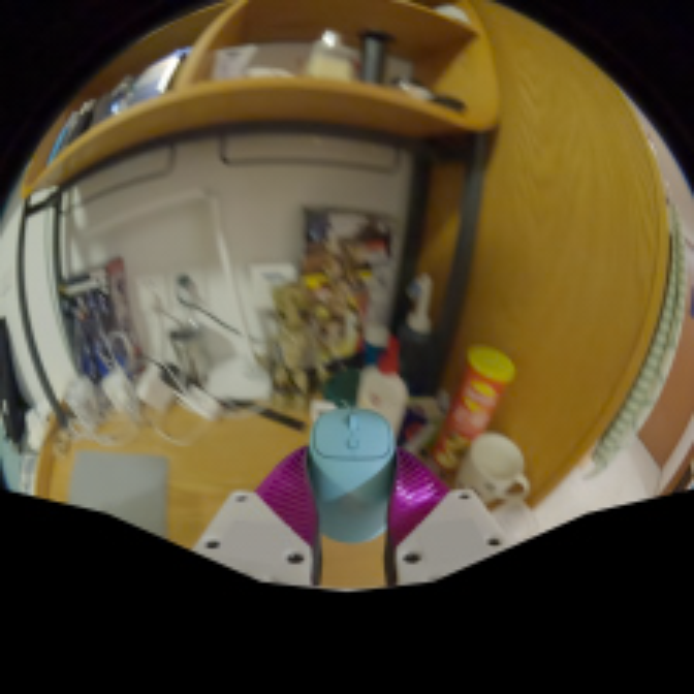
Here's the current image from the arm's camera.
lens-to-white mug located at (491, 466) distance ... 35.9 cm.
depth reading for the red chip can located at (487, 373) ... 31.3 cm.
